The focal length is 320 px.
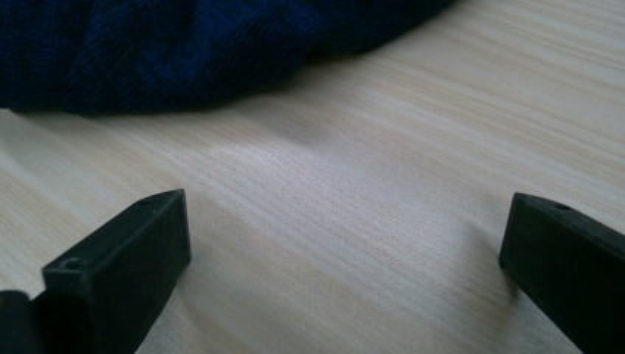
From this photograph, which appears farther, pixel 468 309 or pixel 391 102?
pixel 391 102

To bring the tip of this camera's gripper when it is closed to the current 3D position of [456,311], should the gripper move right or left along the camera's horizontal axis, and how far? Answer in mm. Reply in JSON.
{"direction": "right", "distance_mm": 34}

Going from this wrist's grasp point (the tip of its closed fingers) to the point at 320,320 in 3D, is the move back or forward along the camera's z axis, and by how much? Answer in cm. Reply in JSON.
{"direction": "back", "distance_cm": 1.9}

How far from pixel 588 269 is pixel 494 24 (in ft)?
0.41

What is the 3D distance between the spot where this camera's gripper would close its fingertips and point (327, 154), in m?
0.02

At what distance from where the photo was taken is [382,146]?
11.8cm

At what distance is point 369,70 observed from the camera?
13.4 centimetres

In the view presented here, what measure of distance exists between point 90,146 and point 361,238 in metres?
0.10

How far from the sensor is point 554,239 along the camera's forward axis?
2.61 inches

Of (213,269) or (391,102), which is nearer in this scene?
(213,269)

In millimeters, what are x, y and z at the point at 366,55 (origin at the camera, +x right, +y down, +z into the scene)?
(23, -52, 138)

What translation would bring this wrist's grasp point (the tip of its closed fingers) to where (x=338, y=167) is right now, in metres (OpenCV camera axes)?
(0.001, -0.010, 0.002)

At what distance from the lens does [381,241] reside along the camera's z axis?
0.337ft

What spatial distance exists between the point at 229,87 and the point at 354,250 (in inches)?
2.92

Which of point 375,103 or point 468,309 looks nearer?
point 468,309

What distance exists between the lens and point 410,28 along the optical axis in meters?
0.14

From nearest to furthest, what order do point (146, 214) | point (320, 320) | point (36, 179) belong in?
point (146, 214) → point (320, 320) → point (36, 179)

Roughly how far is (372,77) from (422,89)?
0.02 m

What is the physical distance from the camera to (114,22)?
0.362ft

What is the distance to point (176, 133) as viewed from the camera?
12.1 centimetres

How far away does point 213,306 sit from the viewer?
9.5cm

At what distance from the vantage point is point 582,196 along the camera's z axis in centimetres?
10.9

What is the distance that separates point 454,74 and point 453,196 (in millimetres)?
56

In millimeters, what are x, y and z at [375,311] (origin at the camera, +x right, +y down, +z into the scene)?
(19, 40, 94)

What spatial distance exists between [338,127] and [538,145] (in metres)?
0.07

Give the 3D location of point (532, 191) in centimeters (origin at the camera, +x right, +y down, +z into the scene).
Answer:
(7.7, 0.5, 11.0)

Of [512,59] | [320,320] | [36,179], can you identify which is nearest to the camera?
[320,320]
